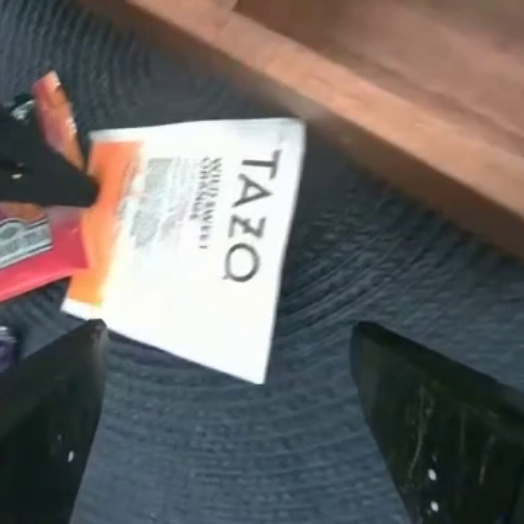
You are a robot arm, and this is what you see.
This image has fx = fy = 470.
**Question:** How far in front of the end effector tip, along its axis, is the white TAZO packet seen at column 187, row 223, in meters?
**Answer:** 0.050

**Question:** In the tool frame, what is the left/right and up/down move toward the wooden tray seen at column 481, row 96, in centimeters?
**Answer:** right 5.8, up 5.4

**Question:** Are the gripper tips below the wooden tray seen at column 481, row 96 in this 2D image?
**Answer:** yes

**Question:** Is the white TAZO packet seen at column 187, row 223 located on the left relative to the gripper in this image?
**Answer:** yes

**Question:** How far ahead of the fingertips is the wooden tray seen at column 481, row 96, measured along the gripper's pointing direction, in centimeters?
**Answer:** 2.3

